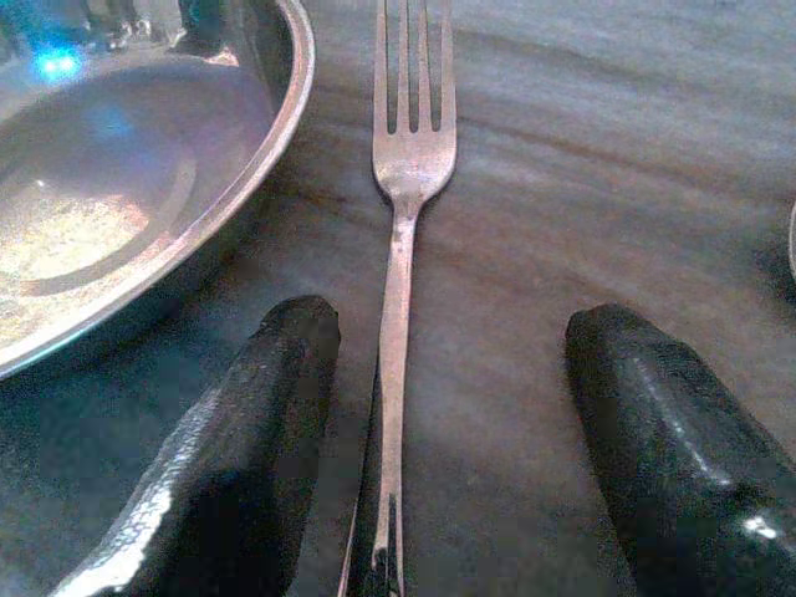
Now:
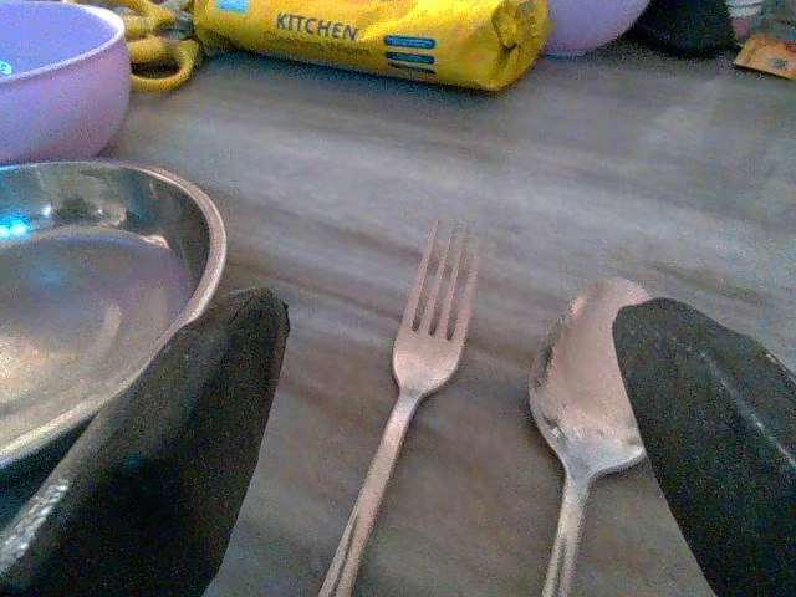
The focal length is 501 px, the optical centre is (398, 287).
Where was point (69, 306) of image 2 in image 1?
[137, 154]
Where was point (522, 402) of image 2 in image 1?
[759, 254]
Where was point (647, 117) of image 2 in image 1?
out of view
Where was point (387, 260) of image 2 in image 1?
[530, 66]
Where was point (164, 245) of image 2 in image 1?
[236, 64]
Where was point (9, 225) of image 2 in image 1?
[53, 57]
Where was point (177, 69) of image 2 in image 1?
out of view
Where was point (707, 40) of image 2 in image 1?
out of view
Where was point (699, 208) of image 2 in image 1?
out of view
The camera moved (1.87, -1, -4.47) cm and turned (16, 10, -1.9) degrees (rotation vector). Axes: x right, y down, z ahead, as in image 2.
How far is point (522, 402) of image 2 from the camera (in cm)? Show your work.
Same point in image 1: (759, 254)
Lens distortion: small
Without the rotation = (759, 254) rotated by (-16, -10, 1.9) degrees = (645, 402)
Parallax in x = 645 - 522 = 123 px
Pixels from centre = 645 - 398 = 247 px
Depth = (focal length · move right - pixels from centre · move ahead) / parallax = (501 · 1.87 - 247 · (-4.47)) / 123 = (936.87 - (-1104.09)) / 123 = 2040.96 / 123 = 16.6 cm
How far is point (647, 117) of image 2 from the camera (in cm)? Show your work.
Same point in image 1: out of view, so can't triangulate
Estimated depth ≈ 34.0 cm
